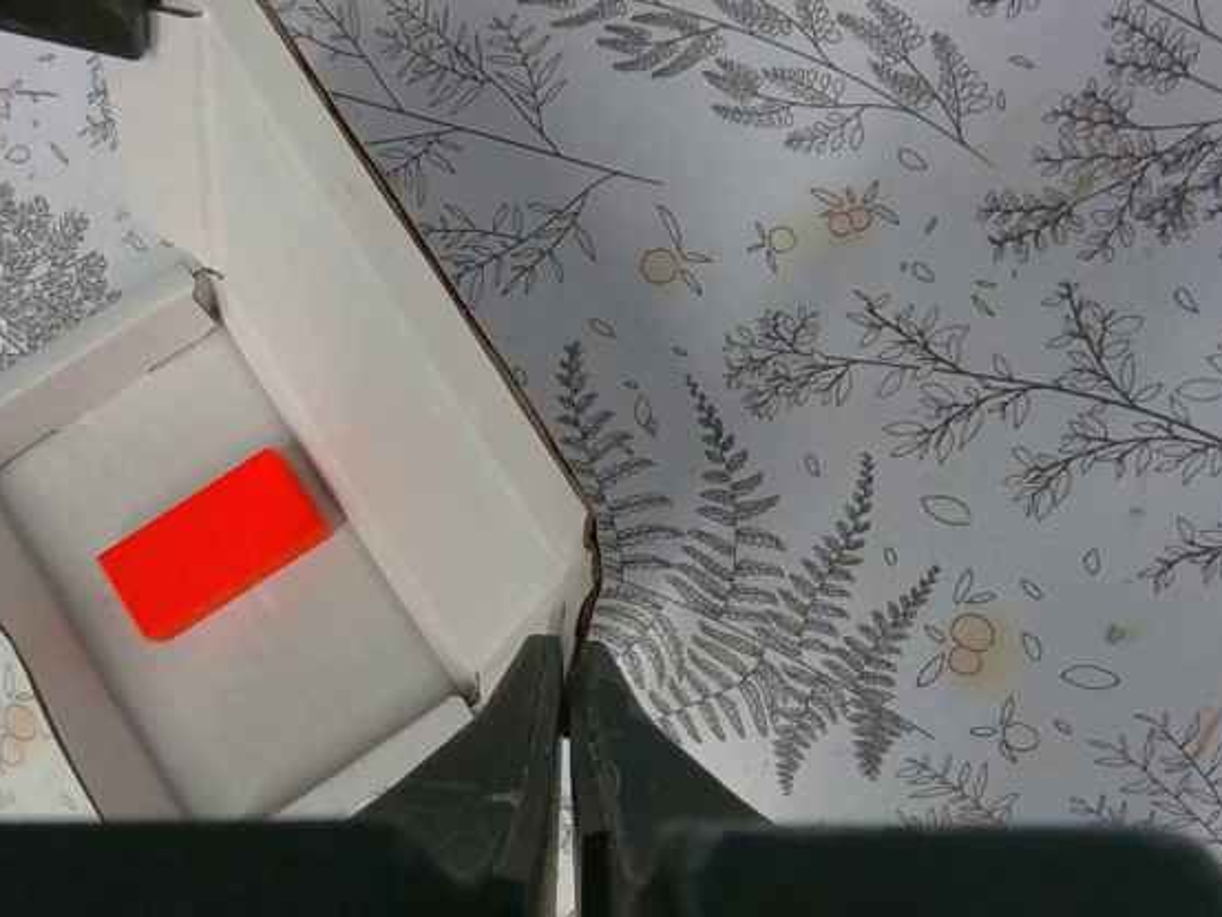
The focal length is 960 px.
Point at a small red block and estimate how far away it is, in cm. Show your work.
Pixel: (241, 529)
Edges: (124, 603), (303, 489)
Span in pixels = sqrt((303 - 124)^2 + (603 - 489)^2) = 212 px
True span: about 5.2 cm
Depth = focal length * true span / span in pixels = 960 * 5.2 / 212 = 23.5 cm
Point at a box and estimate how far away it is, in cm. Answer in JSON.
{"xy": [255, 719], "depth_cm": 24.5}
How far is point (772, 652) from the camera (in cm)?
21.8
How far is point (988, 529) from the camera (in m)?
0.202
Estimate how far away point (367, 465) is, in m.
0.206
